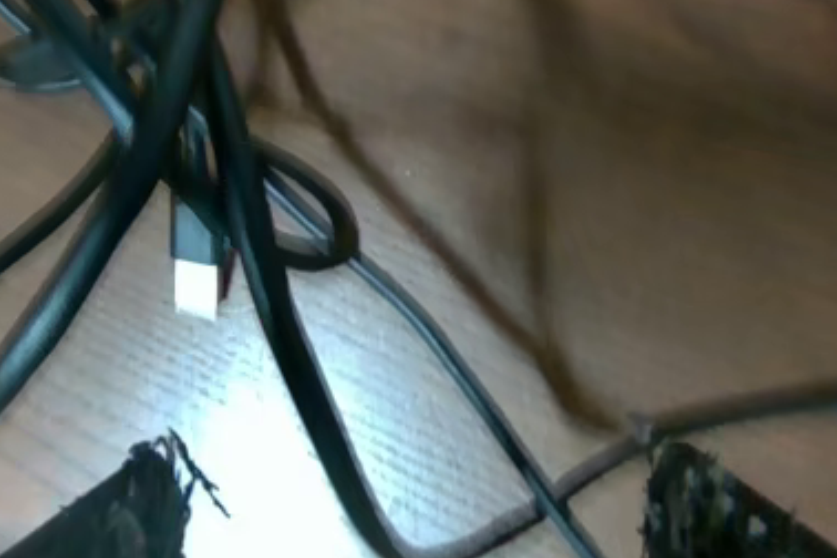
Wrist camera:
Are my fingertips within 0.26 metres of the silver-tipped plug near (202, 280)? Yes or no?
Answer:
yes
